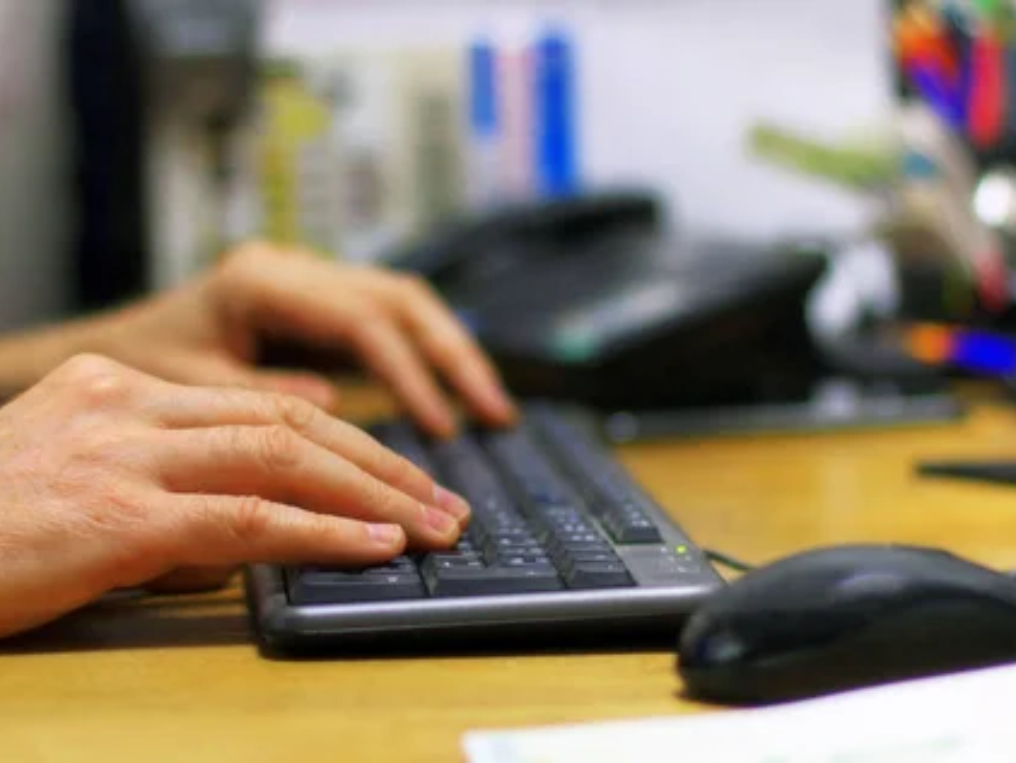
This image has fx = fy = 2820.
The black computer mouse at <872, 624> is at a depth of 77 cm.
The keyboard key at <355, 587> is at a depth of 83 cm.
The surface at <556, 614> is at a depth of 83 cm.
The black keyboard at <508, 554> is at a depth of 85 cm.
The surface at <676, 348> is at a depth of 122 cm.
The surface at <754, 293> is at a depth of 123 cm.
